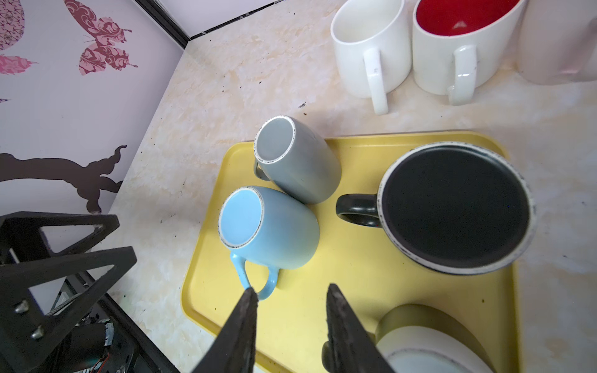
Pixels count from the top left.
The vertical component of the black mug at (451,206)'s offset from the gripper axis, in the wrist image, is 16 millimeters up.
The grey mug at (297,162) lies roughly 131 millimeters from the fingertips.
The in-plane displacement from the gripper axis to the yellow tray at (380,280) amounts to 92 millimeters right and 97 millimeters down.
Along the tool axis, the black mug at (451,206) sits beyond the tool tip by 48 millimeters.
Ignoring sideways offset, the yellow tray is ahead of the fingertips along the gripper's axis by 89 millimeters.
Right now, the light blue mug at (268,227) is 100 millimeters from the gripper tips.
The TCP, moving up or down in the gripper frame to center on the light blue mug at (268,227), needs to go 35 millimeters down.
